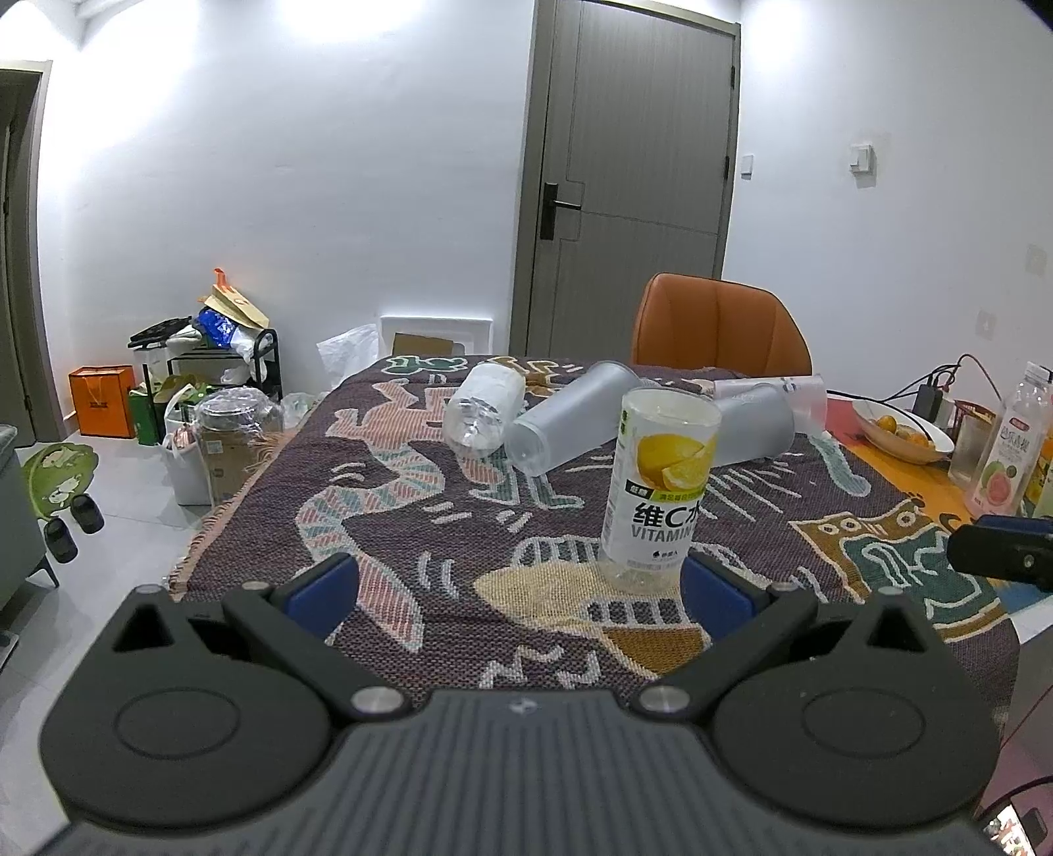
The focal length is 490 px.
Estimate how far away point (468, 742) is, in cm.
5.1
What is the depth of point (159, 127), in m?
1.378
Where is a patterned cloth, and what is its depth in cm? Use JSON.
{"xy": [484, 587], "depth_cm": 30.8}
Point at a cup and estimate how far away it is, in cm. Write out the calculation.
Location: (576, 420)
Edges: (556, 392), (594, 448)
Apparent span = √((594 - 556)² + (448 - 392)²) = 68 px
True span ≈ 6.8 cm
Depth = focal length · true span / apparent span = 490 · 6.8 / 68 = 49.0 cm
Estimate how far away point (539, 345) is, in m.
1.978
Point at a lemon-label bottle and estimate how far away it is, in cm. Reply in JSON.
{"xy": [667, 432], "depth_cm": 26.5}
